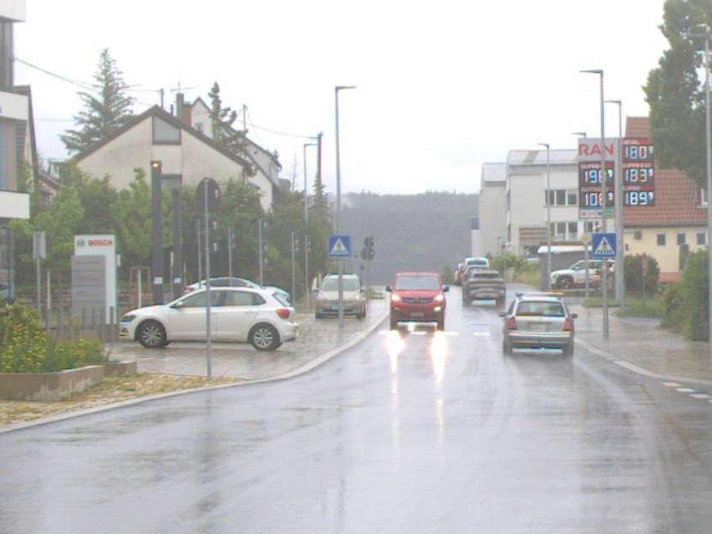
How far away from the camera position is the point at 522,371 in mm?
68858

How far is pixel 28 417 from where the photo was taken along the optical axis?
3436 cm

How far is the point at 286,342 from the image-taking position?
65.9 meters

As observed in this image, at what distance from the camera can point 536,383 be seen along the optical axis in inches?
2704

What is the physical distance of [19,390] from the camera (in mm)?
38671

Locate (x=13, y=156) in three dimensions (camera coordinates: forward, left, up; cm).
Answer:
(7290, 852, 273)

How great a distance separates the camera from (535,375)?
2705 inches

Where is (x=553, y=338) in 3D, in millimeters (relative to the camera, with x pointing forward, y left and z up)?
(68584, -4674, -1686)

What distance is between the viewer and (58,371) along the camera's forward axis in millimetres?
39411

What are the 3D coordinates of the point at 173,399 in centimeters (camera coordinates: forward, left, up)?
(3970, 248, -180)

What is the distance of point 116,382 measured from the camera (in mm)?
42620

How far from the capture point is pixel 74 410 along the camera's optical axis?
3681 centimetres
